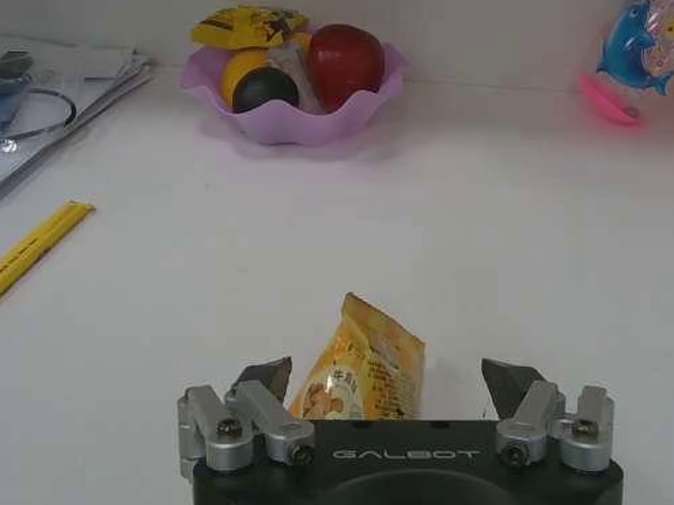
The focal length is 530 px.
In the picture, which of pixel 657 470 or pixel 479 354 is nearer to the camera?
pixel 657 470

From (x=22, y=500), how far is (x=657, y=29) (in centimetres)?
57.3

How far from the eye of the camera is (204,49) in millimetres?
537

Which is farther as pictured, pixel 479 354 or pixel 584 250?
pixel 584 250

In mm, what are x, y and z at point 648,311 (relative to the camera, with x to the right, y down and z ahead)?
(206, 39, 339)

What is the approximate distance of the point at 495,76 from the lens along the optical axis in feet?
1.992

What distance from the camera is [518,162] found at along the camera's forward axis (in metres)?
0.481

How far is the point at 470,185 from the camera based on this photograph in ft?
1.483

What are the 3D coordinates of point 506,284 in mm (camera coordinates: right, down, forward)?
(116, 22, 359)

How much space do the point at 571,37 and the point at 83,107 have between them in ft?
1.684

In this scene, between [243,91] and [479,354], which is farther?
[243,91]

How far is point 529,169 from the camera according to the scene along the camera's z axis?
0.473 m

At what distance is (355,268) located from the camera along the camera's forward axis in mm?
373

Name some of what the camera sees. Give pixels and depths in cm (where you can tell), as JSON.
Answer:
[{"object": "tabletop", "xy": [504, 264], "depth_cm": 37.5}, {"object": "yellow snack packet", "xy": [362, 368]}]

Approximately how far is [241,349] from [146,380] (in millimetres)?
55

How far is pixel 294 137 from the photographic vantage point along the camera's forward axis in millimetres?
488

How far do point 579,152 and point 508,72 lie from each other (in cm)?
15.9

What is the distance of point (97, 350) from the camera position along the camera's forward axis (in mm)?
320
